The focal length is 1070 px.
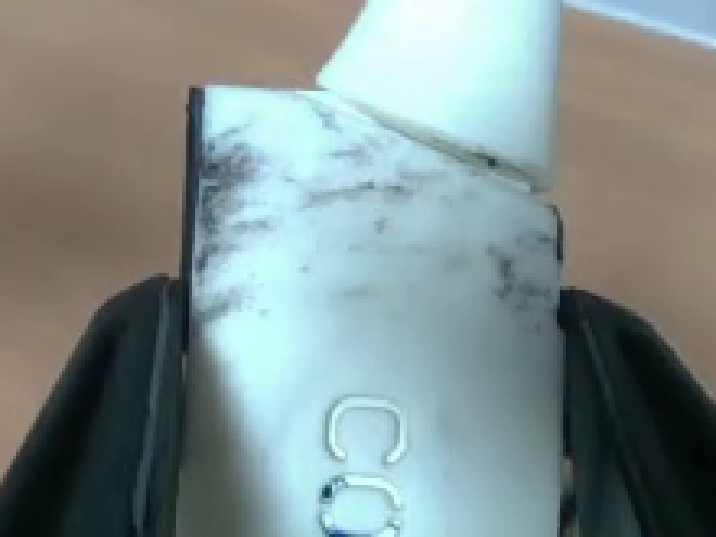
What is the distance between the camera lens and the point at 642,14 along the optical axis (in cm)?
69.9

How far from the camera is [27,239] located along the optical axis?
629 millimetres

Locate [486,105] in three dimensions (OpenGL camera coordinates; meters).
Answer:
(0.017, 0.021, -0.145)

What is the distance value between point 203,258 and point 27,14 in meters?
0.75

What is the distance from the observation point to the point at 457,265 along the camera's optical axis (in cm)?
13.7

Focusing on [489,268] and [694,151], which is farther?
[694,151]

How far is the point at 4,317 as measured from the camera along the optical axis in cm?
58.3

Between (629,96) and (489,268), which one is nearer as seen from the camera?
(489,268)

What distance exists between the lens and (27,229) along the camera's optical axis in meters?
0.64

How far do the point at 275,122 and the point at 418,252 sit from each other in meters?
0.03

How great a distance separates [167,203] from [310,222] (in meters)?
0.50

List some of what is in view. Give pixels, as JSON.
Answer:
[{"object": "spatula", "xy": [379, 385]}]

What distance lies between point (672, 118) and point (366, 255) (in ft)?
1.83

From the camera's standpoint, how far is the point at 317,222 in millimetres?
138

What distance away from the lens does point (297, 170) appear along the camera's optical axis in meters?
0.14

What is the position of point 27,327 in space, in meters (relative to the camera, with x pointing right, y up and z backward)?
(-0.182, -0.032, -0.577)

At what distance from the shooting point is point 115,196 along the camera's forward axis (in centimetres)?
65.0
